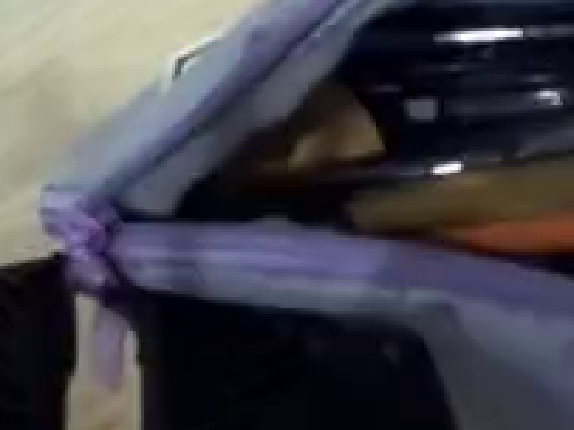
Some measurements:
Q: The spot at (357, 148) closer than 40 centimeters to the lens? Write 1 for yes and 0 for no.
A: 1
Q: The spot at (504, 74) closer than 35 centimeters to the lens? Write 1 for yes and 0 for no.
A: 1
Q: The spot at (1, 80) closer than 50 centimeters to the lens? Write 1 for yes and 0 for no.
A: 1
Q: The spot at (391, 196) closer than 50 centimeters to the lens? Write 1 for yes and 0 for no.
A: 1
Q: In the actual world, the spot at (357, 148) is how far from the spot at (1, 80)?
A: 0.112 meters.
